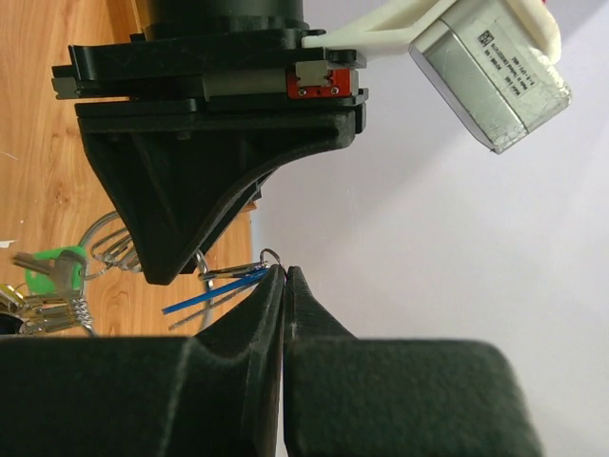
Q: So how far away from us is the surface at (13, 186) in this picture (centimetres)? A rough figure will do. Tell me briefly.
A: The depth of the surface at (13, 186) is 37 cm.
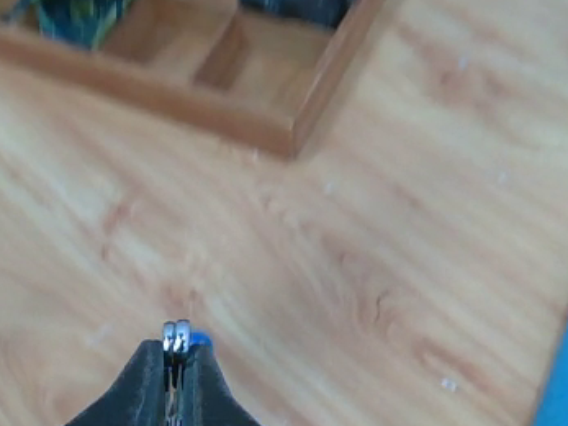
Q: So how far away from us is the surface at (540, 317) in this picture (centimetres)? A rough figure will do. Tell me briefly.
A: The depth of the surface at (540, 317) is 43 cm.
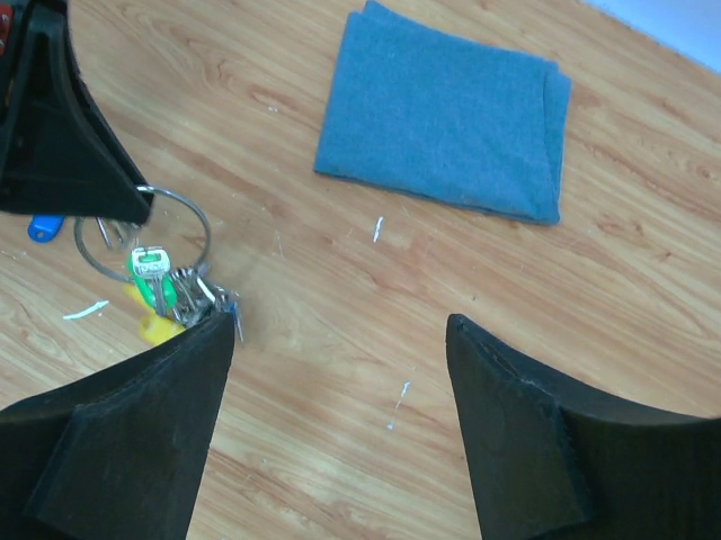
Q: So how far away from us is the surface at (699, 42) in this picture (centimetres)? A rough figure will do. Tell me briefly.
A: The depth of the surface at (699, 42) is 54 cm.
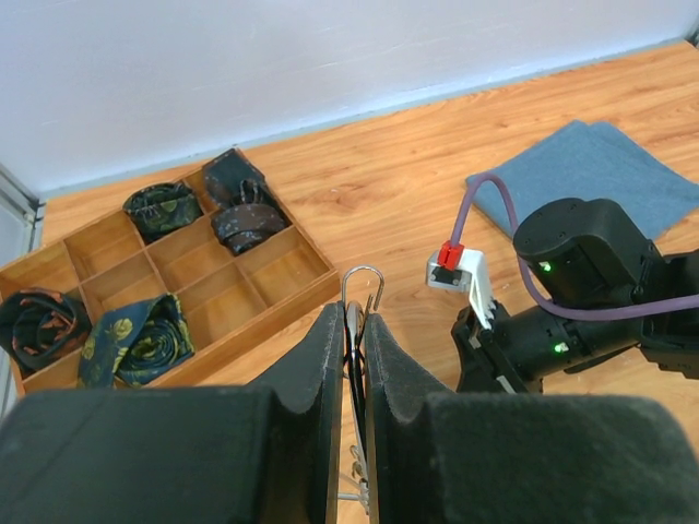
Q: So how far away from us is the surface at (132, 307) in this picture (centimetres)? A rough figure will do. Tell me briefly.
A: The depth of the surface at (132, 307) is 45 cm.
